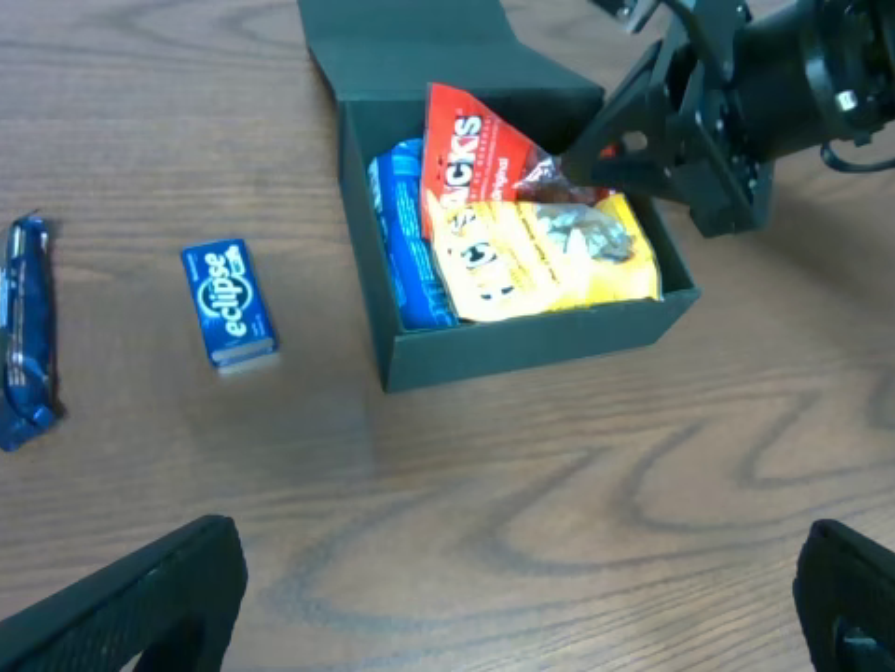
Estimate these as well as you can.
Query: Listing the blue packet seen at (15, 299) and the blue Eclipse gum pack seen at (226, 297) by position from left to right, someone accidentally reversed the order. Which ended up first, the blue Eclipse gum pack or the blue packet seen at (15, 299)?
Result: the blue Eclipse gum pack
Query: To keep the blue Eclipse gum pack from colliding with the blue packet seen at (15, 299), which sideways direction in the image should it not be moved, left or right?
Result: left
